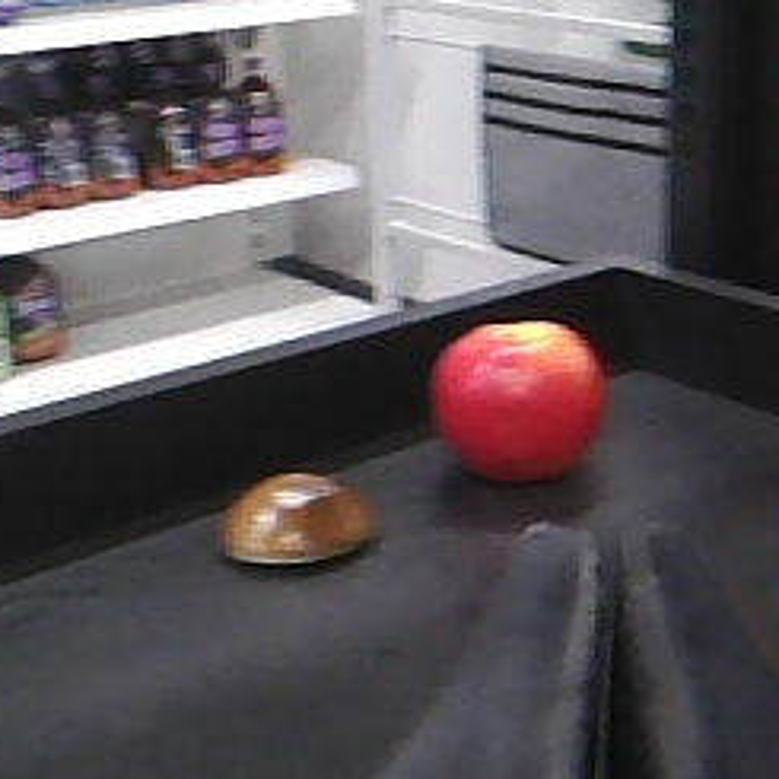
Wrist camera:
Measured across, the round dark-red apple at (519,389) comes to 9.3 cm.
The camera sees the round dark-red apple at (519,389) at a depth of 85.3 cm.
